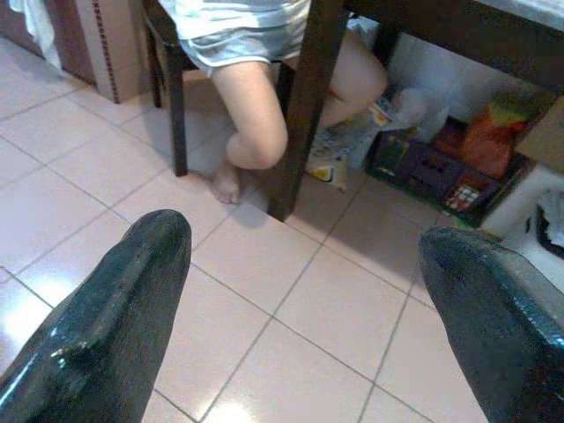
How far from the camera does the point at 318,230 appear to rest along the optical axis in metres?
1.062

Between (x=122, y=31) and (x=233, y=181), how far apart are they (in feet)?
1.989

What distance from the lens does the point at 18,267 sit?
2.735ft

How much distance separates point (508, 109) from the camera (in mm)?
1016

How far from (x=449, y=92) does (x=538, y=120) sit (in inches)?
12.91

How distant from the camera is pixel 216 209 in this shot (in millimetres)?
1044

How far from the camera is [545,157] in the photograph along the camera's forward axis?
0.994m

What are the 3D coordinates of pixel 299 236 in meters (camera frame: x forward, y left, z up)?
(1.036, -0.041, -0.074)

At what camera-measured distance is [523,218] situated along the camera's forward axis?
1.070 meters

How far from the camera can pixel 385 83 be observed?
893 millimetres

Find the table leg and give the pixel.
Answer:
(304, 107)

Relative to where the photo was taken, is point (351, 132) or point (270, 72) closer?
point (270, 72)

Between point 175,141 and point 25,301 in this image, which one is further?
point 175,141

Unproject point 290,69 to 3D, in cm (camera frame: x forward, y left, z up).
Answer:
(91.8, -1.4, 36.3)

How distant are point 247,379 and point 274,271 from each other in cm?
27.3

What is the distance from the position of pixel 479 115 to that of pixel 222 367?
1020 millimetres

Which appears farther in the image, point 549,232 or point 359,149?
point 359,149

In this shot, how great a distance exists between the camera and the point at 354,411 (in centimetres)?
77.0
